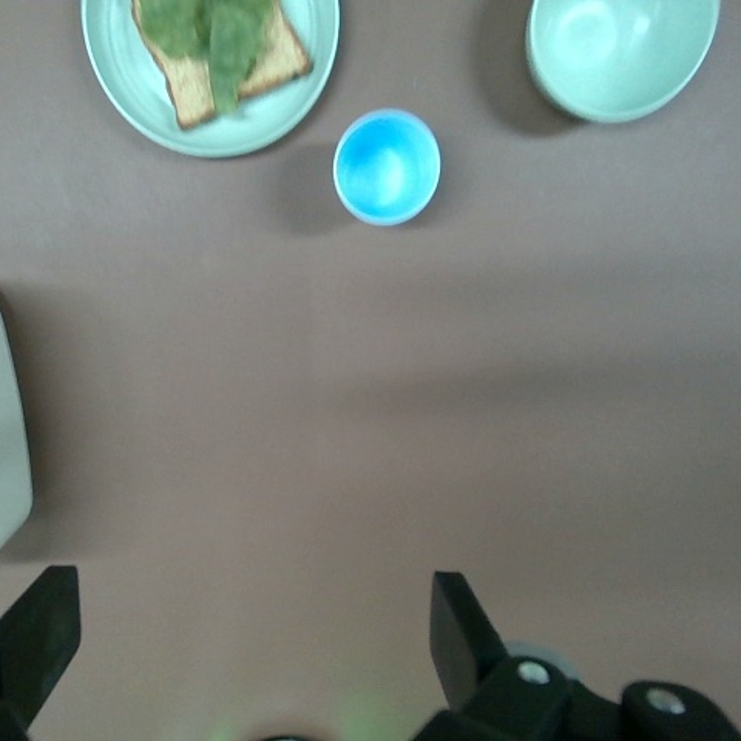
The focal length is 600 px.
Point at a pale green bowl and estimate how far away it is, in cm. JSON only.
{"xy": [609, 60], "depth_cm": 47.4}
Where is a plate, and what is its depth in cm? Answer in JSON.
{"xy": [131, 81], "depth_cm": 47.9}
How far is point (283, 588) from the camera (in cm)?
61.0
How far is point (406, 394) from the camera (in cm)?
55.8
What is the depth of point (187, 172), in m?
0.509
